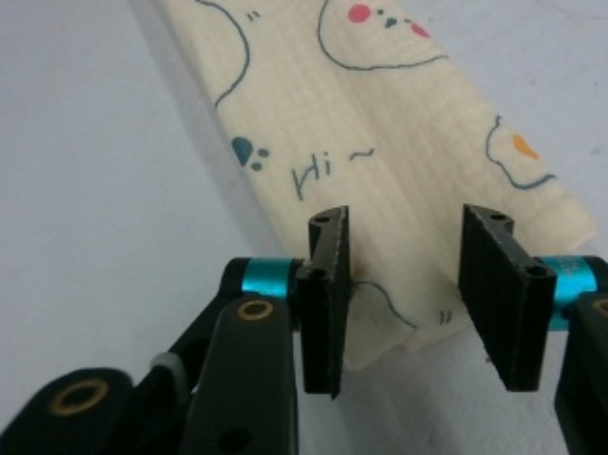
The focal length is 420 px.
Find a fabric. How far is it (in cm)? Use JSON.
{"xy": [364, 130], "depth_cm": 14.0}
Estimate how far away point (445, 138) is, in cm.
13.0
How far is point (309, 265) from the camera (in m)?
0.073
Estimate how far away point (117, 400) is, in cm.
5.2
